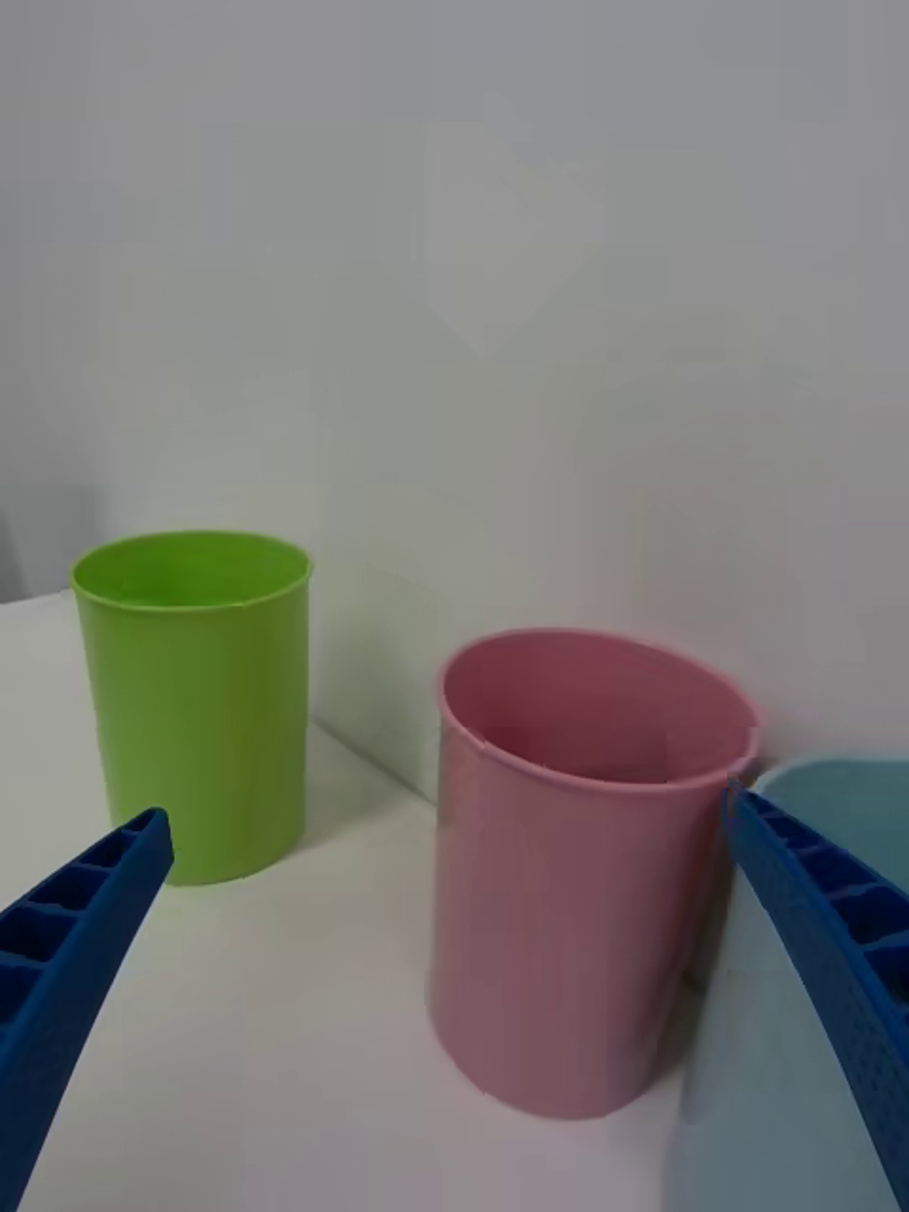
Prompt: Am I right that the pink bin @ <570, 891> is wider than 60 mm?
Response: Yep.

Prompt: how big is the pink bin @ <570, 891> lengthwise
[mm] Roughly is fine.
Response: 270

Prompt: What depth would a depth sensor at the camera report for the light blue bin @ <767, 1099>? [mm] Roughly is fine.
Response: 284

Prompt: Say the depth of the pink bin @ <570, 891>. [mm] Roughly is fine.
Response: 341

